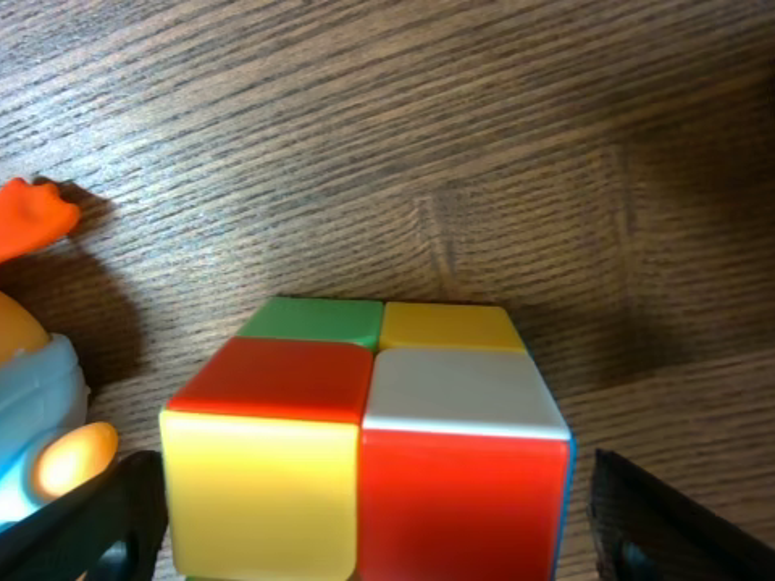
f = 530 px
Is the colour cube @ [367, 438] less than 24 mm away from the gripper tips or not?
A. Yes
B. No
B. No
